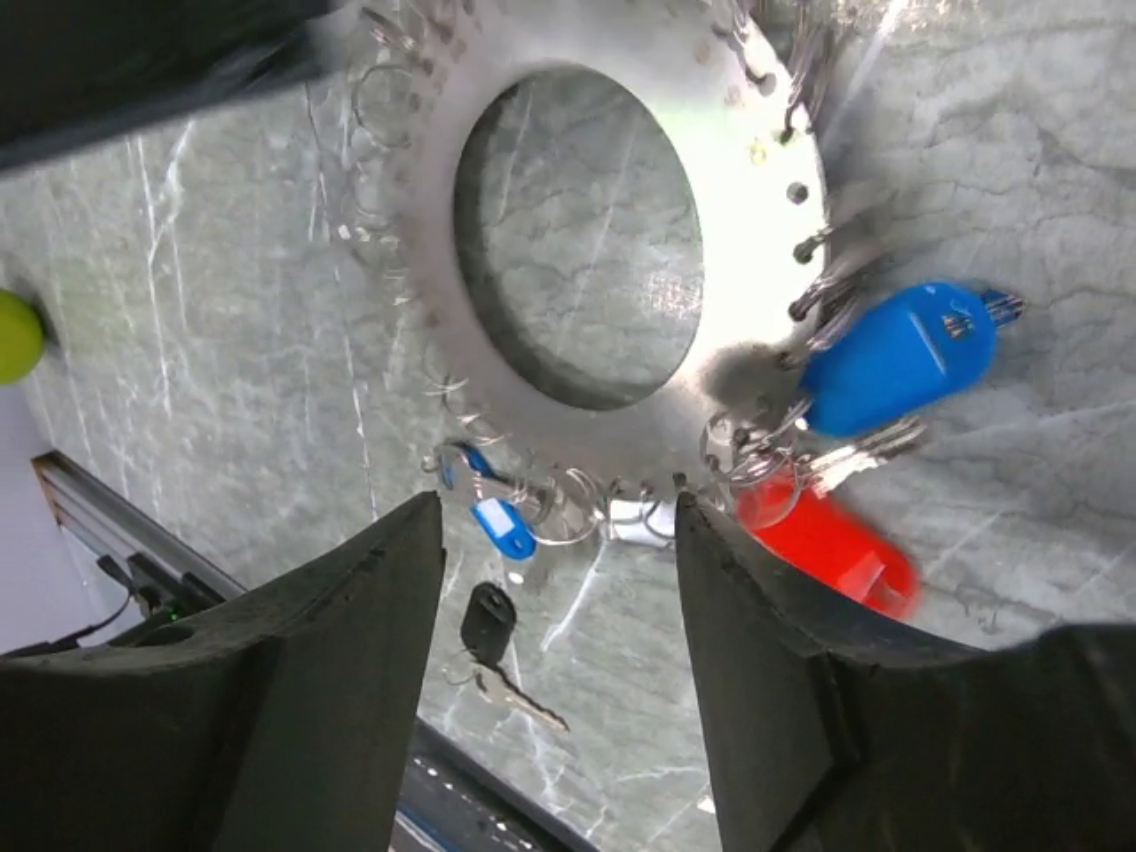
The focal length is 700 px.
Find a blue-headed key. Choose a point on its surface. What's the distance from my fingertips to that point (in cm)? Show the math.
Where the fingertips would meet: at (556, 509), depth ≈ 14.9 cm
Blue-headed key: at (925, 345), depth ≈ 13.3 cm
Forward = object depth - fingertip depth = 13.3 - 14.9 = -1.6 cm
Right of the fingertips ≈ 7.1 cm
Down from the fingertips ≈ -3.3 cm
Total distance = √(forward² + right² + down²) = √((-1.6)² + 7.1² + (-3.3)²) = 8.0 cm
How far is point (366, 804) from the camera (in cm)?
9.9
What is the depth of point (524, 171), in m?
0.192
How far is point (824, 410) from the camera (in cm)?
15.3
